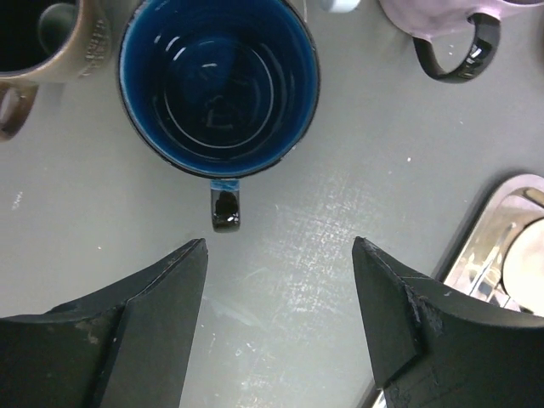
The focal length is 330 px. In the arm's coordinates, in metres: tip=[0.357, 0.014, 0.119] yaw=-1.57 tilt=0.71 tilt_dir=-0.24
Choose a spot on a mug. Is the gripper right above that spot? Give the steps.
Mug: pixel (219, 76)
Going straight down, the gripper lands at: (252, 205)
Gap right in the picture: about -0.021 m
Gap up in the picture: about 0.090 m
Picture right, in the arm's axes = (cos(yaw), sin(yaw)) = (cos(-1.57), sin(-1.57)) = (0.001, -1.000)
Picture up, in the arm's axes = (-sin(yaw), cos(yaw)) = (1.000, 0.001)
Move = gap right * picture right + gap up * picture up = -0.021 * (0.001, -1.000) + 0.090 * (1.000, 0.001) = (0.090, 0.021) m
New position = tip + move = (0.357, 0.014) + (0.090, 0.021) = (0.447, 0.035) m
Distance to move = sqrt(0.090^2 + 0.021^2) = 0.092 m
Lined up (within 0.02 m)? 0.092 >= 0.02, so no
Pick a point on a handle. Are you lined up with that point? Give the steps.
Handle: pixel (225, 190)
Going straight down, the gripper lands at: (252, 205)
Gap right in the picture: about -0.021 m
Gap up in the picture: about 0.023 m
Picture right, in the arm's axes = (cos(yaw), sin(yaw)) = (cos(-1.57), sin(-1.57)) = (0.001, -1.000)
Picture up, in the arm's axes = (-sin(yaw), cos(yaw)) = (1.000, 0.001)
Move = gap right * picture right + gap up * picture up = -0.021 * (0.001, -1.000) + 0.023 * (1.000, 0.001) = (0.023, 0.021) m
New position = tip + move = (0.357, 0.014) + (0.023, 0.021) = (0.380, 0.035) m
Distance to move = sqrt(0.023^2 + 0.021^2) = 0.031 m
Lined up (within 0.02 m)? 0.031 >= 0.02, so no
